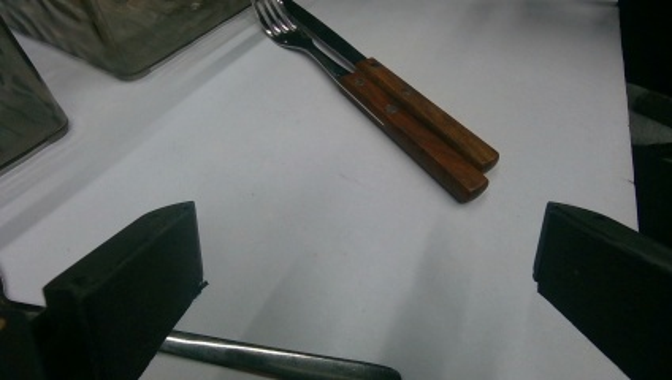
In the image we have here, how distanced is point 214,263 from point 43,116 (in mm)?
104

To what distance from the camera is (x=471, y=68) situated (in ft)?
0.76

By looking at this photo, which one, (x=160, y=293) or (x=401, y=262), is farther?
(x=401, y=262)

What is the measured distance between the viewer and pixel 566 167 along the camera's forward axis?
18.3cm

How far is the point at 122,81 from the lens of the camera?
189mm

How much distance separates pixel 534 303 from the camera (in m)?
0.13

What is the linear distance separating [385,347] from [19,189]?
0.526ft

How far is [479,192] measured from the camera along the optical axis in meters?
0.15

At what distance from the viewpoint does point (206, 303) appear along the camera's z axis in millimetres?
122

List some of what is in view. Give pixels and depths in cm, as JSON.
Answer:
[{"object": "spoon", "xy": [278, 358], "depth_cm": 11.3}]

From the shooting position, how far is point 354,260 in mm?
137

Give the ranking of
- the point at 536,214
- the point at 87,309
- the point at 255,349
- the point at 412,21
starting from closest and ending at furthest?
the point at 87,309
the point at 255,349
the point at 536,214
the point at 412,21

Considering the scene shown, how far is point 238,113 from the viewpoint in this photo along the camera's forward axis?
0.18 m

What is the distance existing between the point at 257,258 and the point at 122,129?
3.92 inches

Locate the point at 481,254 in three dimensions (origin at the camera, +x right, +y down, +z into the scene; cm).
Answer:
(6.1, 2.7, 14.5)

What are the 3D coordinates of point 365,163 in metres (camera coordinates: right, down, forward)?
(0.014, -0.013, 0.169)

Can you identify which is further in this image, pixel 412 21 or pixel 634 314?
pixel 412 21

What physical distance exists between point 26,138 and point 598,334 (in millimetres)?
207
